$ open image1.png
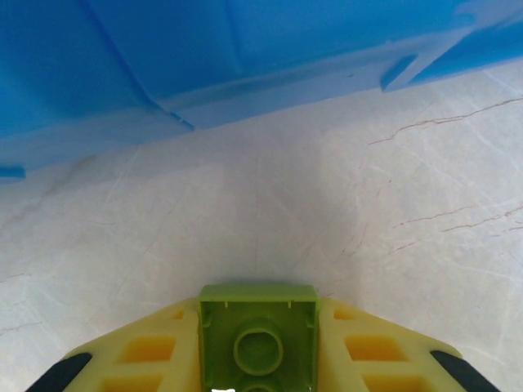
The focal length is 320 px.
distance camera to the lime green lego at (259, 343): 8.3 cm
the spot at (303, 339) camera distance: 8.4 cm
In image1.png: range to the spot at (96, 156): 9.6 cm
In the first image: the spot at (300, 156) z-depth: 9.4 cm
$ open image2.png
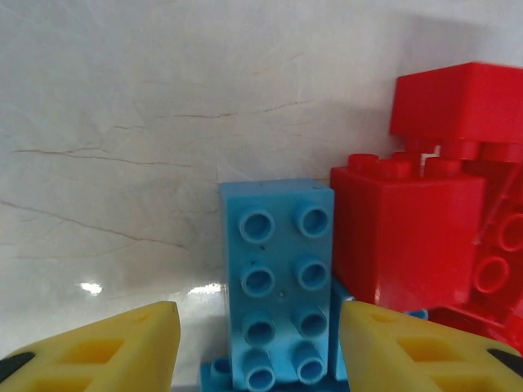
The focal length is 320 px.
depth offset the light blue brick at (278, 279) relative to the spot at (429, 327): 2.0 cm
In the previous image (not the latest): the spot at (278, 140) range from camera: 9.4 cm
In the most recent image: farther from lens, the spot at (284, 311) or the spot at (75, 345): the spot at (284, 311)
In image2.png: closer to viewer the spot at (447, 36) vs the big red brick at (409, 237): the big red brick at (409, 237)
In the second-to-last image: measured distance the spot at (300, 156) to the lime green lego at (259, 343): 5.2 cm
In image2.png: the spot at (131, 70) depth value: 9.1 cm
